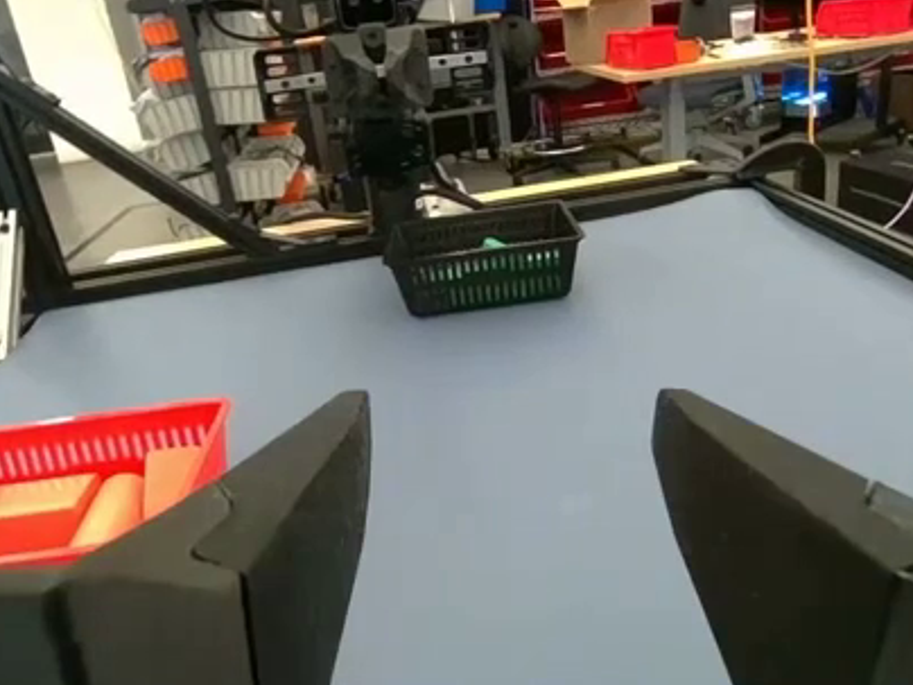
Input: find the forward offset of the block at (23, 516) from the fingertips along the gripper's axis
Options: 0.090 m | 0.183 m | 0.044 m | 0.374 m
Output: 0.183 m
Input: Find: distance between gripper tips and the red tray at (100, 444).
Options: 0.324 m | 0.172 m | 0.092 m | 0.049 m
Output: 0.324 m
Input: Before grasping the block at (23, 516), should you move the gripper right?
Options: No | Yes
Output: No
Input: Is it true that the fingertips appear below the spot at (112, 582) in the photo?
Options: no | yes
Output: no
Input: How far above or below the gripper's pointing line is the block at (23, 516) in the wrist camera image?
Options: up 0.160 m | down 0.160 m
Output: down 0.160 m
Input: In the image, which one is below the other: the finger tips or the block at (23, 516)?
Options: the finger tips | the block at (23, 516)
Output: the block at (23, 516)
